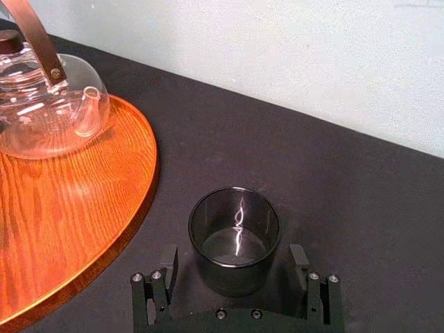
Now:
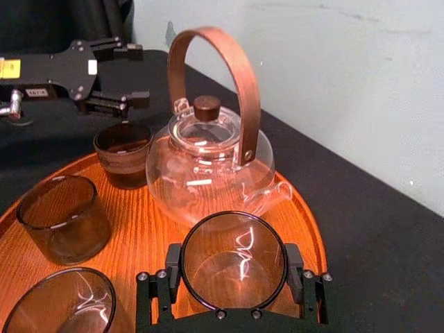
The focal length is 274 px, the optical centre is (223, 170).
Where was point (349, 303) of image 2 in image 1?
[181, 172]
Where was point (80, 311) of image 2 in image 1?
out of view
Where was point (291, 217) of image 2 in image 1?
[135, 129]
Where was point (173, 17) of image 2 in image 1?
out of view
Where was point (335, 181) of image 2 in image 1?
[175, 94]
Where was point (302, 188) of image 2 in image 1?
[149, 106]
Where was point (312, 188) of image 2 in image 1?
[156, 104]
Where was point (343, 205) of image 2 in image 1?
[180, 110]
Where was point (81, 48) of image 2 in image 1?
out of view
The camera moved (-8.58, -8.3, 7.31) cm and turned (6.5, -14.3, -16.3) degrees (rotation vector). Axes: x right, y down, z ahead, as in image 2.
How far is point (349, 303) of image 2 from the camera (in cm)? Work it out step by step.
Match in image 1: (181, 172)
Lens distortion: small
Corrected for the turn = (181, 172) rotated by (-6.5, 14.3, 16.3) degrees = (246, 201)
Parallax in x = 246 - 349 = -103 px
Pixels from centre = 246 - 223 = 23 px
Depth = (focal length * move right - pixels from centre * move ahead) / parallax = (274 * (-8.58) - 23 * 7.31) / (-103) = (-2350.92 - 168.13) / (-103) = -2519.05 / (-103) = 24.5 cm
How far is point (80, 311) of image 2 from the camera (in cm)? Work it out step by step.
Match in image 1: out of view, so can't triangulate
Estimated depth ~ 22.5 cm
